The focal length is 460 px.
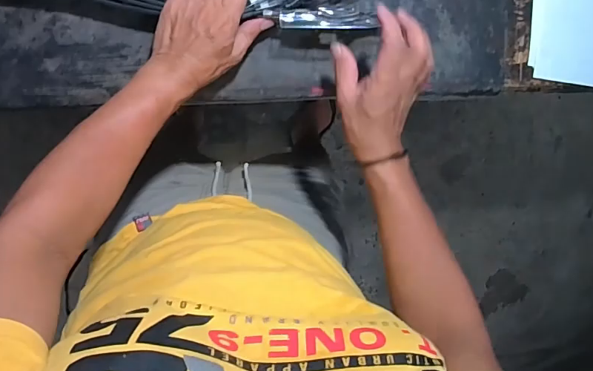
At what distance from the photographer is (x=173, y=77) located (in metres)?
0.42

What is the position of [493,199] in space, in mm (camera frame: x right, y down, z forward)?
(761, 81, 1633)

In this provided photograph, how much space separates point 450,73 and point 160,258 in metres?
0.41

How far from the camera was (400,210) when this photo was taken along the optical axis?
0.44m

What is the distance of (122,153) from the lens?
376mm

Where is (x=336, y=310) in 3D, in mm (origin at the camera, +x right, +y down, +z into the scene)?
(31, 88, 312)

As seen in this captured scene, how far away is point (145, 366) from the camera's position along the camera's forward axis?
0.21 meters

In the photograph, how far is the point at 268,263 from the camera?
1.136 ft

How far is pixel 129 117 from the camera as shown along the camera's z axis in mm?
385

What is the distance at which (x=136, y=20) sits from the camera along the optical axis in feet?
1.55

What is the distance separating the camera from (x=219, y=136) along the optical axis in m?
1.32

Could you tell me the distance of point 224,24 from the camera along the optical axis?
42.4 cm

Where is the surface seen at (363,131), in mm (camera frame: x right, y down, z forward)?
(66, -51, 444)
